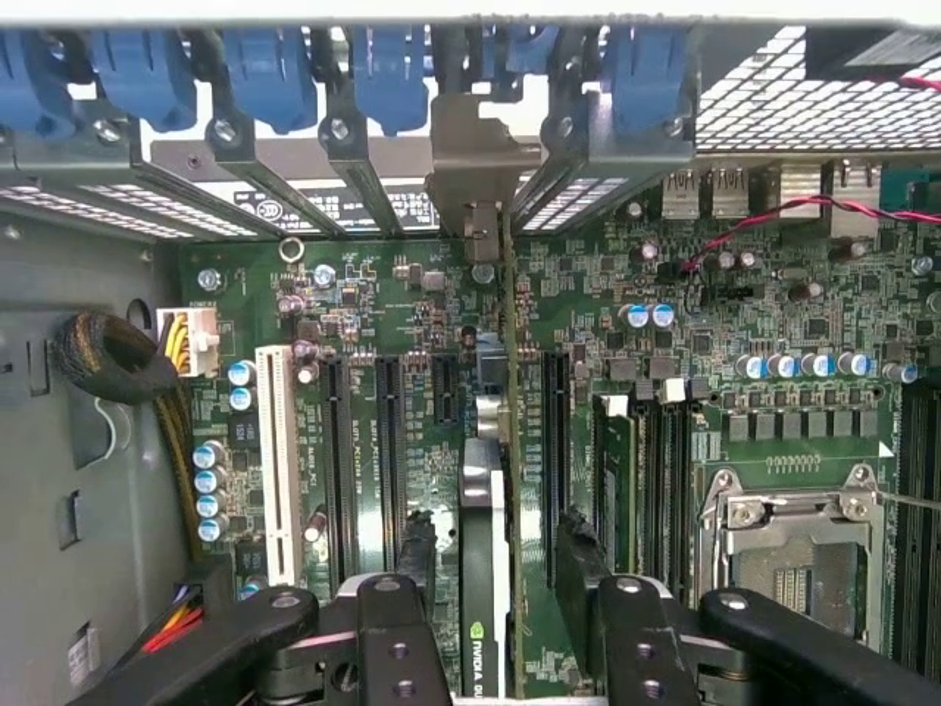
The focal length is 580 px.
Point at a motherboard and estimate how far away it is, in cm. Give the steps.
Pixel: (710, 411)
Edges: (203, 476), (903, 429)
Span in pixels = sqrt((903 - 203)^2 + (476 - 429)^2) = 702 px
Real span: about 27.0 cm
Depth = focal length * real span / span in pixels = 580 * 27.0 / 702 = 22.3 cm
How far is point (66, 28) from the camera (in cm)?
6.4
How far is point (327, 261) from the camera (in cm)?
21.2
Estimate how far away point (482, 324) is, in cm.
21.7
